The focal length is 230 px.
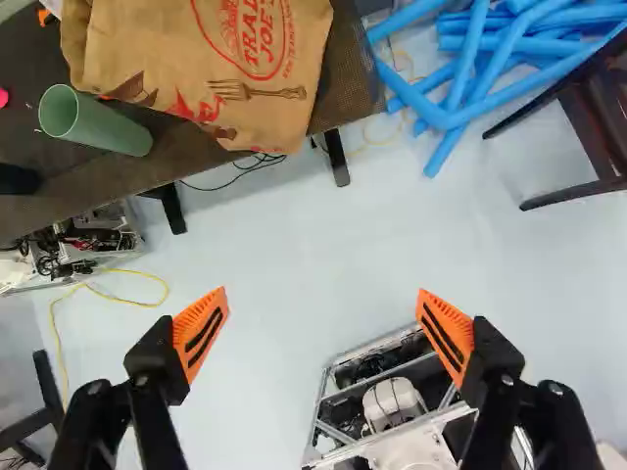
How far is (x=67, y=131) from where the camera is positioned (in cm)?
41.0

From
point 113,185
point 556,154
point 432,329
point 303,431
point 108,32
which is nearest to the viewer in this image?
point 432,329

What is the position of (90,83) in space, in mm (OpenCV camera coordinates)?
(-200, -138, 193)

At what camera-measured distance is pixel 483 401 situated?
0.313 ft

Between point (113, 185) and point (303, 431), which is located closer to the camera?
point (113, 185)

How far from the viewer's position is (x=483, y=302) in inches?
41.28

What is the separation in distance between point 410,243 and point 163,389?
3.569 feet

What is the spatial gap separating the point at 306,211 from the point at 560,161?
1142 millimetres

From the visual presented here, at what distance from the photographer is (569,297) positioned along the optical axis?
1.004m

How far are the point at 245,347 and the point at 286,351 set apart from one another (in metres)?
0.218

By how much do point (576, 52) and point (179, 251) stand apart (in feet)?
6.281

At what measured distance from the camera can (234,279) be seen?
1.194 metres

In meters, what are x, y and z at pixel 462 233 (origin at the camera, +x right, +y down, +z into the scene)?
(0.629, -0.046, 1.049)

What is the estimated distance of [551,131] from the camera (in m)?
0.989

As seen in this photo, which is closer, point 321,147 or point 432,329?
point 432,329

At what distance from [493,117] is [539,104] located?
0.305 meters

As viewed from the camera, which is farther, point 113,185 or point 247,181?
point 247,181

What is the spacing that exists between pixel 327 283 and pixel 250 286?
15.56 inches

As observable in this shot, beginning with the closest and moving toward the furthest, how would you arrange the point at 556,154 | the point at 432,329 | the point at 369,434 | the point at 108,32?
the point at 432,329 → the point at 108,32 → the point at 369,434 → the point at 556,154

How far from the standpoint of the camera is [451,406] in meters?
0.539

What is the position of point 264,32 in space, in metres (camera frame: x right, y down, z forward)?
(-0.092, -0.327, 0.357)

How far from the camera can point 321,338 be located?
1148 mm

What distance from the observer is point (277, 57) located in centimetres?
38.5
